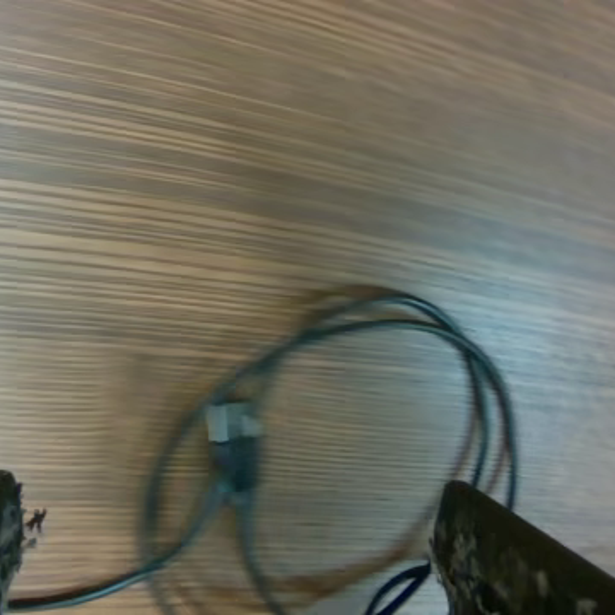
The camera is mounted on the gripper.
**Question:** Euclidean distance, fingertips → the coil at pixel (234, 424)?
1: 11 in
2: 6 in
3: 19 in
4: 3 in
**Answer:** 4

